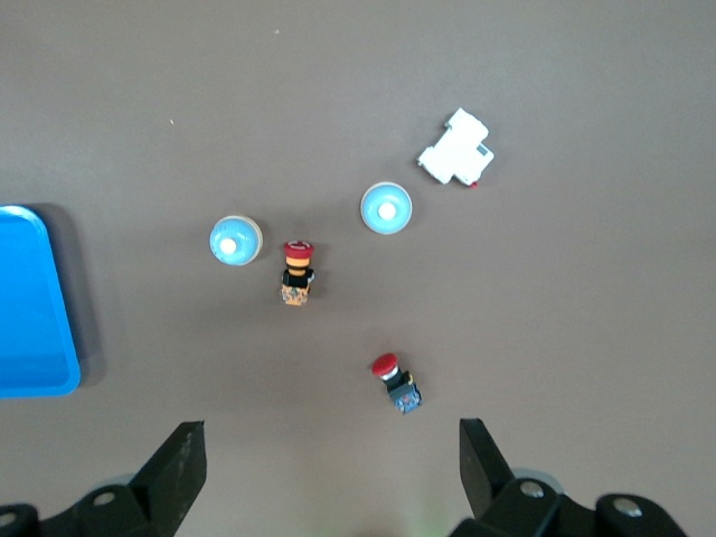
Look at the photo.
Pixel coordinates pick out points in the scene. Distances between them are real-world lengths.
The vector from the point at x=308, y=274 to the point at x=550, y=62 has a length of 0.382 metres.
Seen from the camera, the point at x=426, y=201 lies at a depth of 0.543 metres.
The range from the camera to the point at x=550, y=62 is 0.497 metres.
